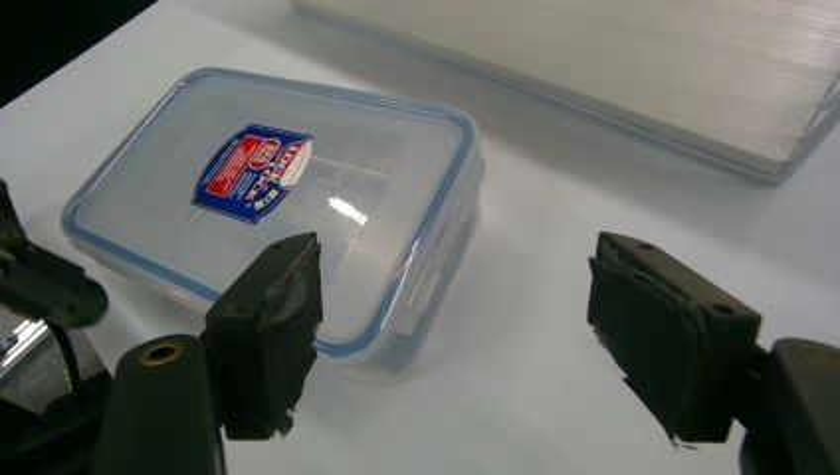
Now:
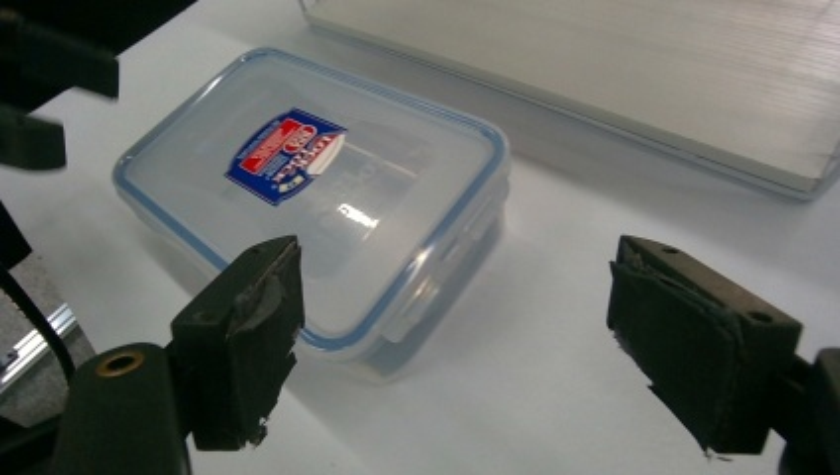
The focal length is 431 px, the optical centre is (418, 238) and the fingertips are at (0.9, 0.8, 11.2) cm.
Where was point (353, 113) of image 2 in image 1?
[315, 119]
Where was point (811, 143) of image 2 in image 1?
[781, 126]
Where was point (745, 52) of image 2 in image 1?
[724, 35]
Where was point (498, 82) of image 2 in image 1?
[475, 66]
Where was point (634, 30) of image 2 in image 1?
[616, 13]
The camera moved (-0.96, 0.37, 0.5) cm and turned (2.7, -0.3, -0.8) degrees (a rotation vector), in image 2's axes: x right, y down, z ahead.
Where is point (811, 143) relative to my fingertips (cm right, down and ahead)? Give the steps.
Match in image 1: (781, 126)
Lens distortion: small
Without the rotation = (781, 126) rotated by (-2.7, 0.3, 0.8) degrees = (782, 152)
Shift in x = 782 - 811 = -29 px
Pixels from centre = 782 - 418 = 364 px
Depth = (focal length * move right - pixels from centre * move ahead) / shift = (431 * (-0.96) - 364 * 0.5) / (-29) = (-413.76 - 182) / (-29) = -595.76 / (-29) = 20.5 cm
Right of the camera: about 18.9 cm
Down from the camera: about -4.6 cm
Offset = (right, down, depth) - fingertips = (18.9, -4.6, 20.5) - (0.9, 0.8, 11.2) = (18.0, -5.4, 9.3) cm
Would closing now pinch that exact spot? no
